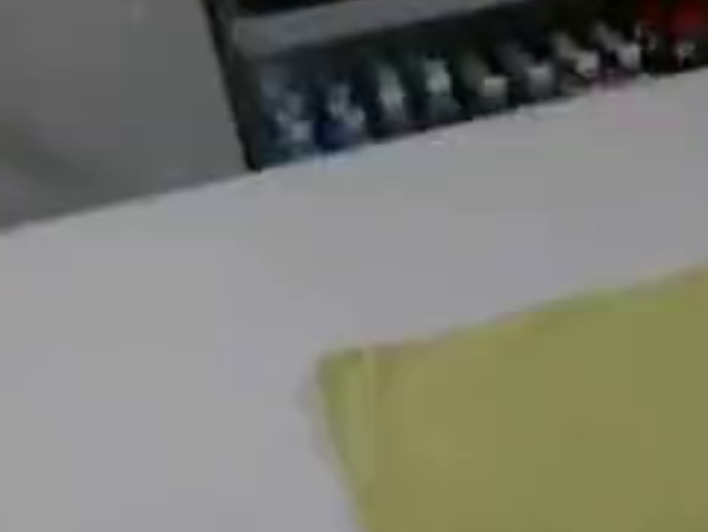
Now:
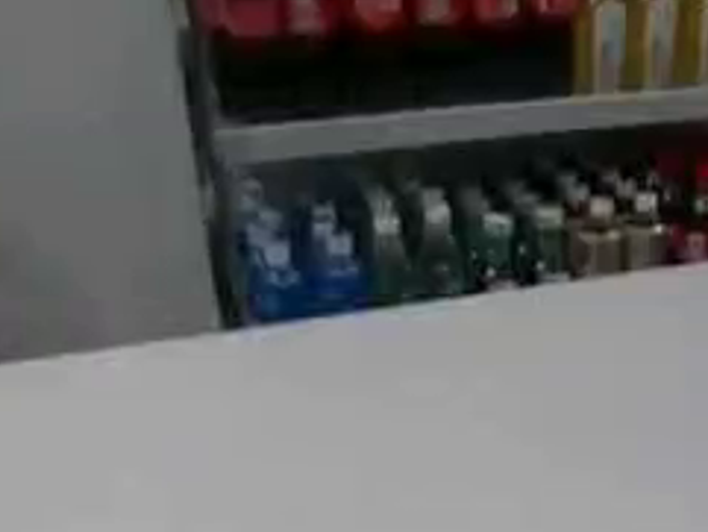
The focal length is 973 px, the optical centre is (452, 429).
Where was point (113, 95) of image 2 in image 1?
[147, 1]
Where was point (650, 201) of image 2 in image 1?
[634, 52]
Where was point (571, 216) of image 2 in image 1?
[561, 72]
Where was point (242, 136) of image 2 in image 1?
[259, 30]
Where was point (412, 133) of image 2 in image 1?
[406, 10]
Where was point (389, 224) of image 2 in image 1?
[396, 97]
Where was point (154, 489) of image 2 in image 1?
[174, 279]
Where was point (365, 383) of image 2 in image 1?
[318, 204]
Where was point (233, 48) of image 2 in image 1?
out of view
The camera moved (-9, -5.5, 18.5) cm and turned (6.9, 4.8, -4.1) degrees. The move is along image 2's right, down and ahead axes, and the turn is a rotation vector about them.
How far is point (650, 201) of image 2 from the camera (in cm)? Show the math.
Same point in image 1: (634, 52)
Lens distortion: small
With the camera's turn undone = (634, 52) rotated by (-6.9, -4.8, 4.1) degrees = (567, 195)
Shift in x = 567 − 650 = -83 px
Pixels from centre = 567 − 452 = 115 px
Depth = (focal length × move right − pixels from centre × move ahead) ÷ shift = (973 × (-9) − 115 × 18.5) ÷ (-83) = (-8757 − 2127.5) ÷ (-83) = -10884.5 ÷ (-83) = 131.1 cm
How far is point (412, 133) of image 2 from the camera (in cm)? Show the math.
Same point in image 1: (406, 10)
Lens distortion: small
With the camera's turn undone = (406, 10) rotated by (-6.9, -4.8, 4.1) degrees = (353, 136)
Shift in x = 353 − 412 = -59 px
Pixels from centre = 353 − 452 = -99 px
Depth = (focal length × move right − pixels from centre × move ahead) ÷ shift = (973 × (-9) − (-99) × 18.5) ÷ (-59) = (-8757 − (-1831.5)) ÷ (-59) = -6925.5 ÷ (-59) = 117.4 cm
